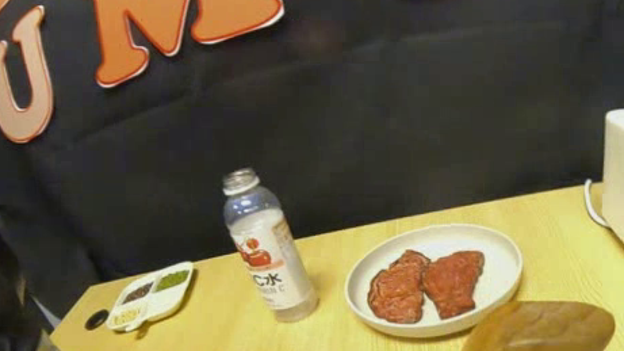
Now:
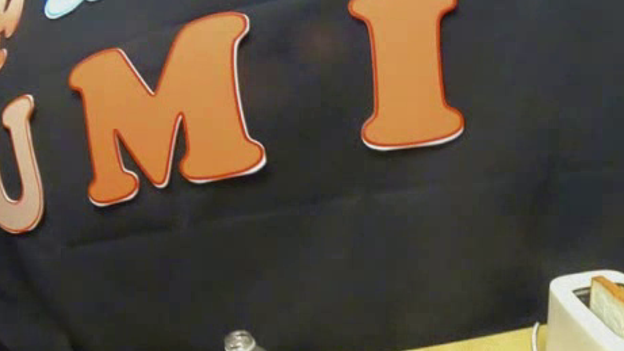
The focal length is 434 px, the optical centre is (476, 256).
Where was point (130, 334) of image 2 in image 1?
[140, 222]
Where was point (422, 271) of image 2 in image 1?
[459, 124]
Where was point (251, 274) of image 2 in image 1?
[268, 136]
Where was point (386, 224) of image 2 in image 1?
[417, 71]
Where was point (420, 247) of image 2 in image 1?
[456, 96]
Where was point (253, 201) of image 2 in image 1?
[271, 57]
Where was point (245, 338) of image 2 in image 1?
[248, 176]
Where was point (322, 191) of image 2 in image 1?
[346, 39]
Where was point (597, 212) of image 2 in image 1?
out of view
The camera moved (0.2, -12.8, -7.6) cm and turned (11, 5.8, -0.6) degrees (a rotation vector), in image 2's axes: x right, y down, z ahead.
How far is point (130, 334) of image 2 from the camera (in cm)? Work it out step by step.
Same point in image 1: (140, 222)
Lens distortion: too large to triangulate
Estimated depth: about 60.4 cm
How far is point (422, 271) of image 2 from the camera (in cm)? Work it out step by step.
Same point in image 1: (459, 124)
Lens distortion: too large to triangulate
Estimated depth: about 70.9 cm
